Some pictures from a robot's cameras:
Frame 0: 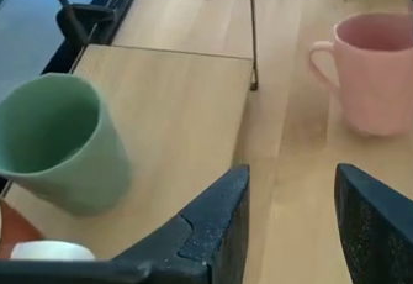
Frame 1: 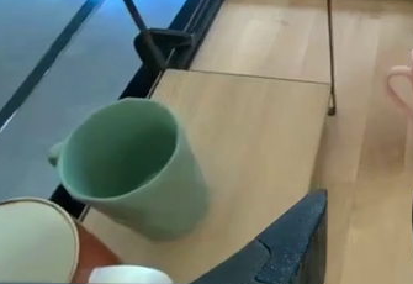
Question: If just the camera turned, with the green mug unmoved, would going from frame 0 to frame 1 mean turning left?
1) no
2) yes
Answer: 2) yes

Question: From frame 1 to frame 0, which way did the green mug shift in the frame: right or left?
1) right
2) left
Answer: 2) left

